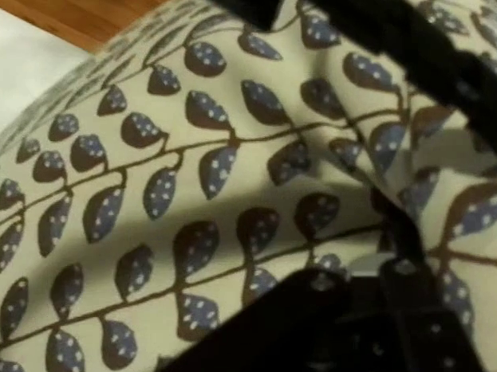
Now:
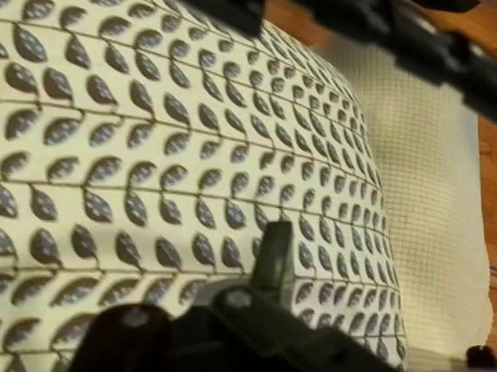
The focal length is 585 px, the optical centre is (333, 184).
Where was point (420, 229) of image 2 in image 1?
out of view
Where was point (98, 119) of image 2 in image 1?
hidden
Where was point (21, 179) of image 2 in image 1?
out of view
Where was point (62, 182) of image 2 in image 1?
out of view
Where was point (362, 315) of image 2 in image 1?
out of view
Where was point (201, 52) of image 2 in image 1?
hidden
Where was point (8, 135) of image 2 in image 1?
hidden
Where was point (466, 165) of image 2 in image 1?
out of view
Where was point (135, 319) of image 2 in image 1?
on the gripper
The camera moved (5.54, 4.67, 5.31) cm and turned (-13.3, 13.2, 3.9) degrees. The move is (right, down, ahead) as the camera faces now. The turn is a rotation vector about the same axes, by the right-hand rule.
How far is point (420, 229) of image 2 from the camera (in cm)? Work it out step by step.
Same point in image 1: out of view, so can't triangulate
Estimated depth ≈ 59.9 cm
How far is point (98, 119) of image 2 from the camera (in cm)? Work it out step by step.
Same point in image 1: hidden, so can't triangulate
Estimated depth ≈ 33.3 cm
